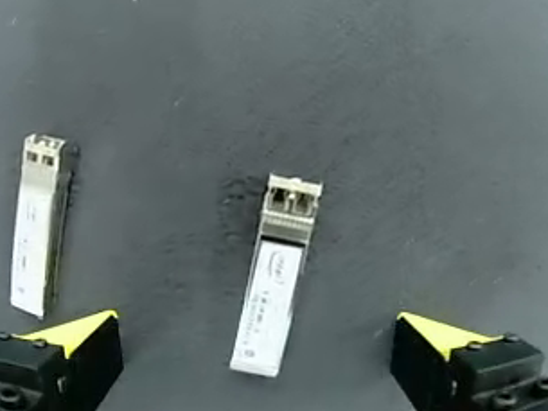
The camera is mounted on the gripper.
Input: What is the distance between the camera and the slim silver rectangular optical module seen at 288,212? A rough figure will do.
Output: 10 cm
